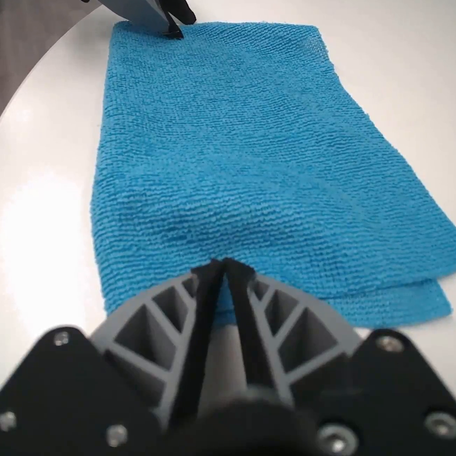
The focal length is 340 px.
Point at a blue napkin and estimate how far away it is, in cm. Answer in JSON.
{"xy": [237, 148], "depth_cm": 16.5}
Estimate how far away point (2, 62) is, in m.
1.726
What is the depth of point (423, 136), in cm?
18.5
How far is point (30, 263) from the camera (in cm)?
12.3
